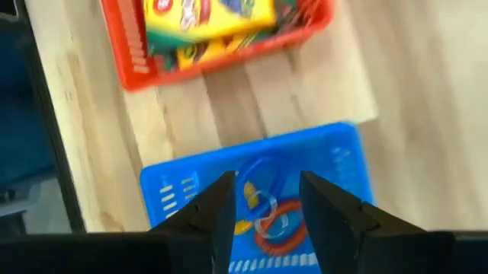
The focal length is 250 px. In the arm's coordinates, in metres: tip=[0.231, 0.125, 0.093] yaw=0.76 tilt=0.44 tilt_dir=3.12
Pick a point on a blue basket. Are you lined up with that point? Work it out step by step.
Blue basket: at (319, 149)
Going straight down, the gripper lands at: (301, 153)
Gap right in the picture ≈ 0.015 m
Gap up in the picture ≈ 0.004 m
Picture right, in the arm's axes = (cos(yaw), sin(yaw)) = (cos(0.76), sin(0.76)) = (0.725, 0.689)
Picture up, in the arm's axes = (-sin(yaw), cos(yaw)) = (-0.689, 0.725)
Move = gap right × picture right + gap up × picture up = 0.015 × (0.725, 0.689) + 0.004 × (-0.689, 0.725) = (0.008, 0.013) m
Target = tip + move = (0.231, 0.125) + (0.008, 0.013) = (0.239, 0.138) m
Distance to move = √(0.008² + 0.013²) = 0.015 m
Lined up (within 0.02 m)? 0.015 < 0.02, so yes
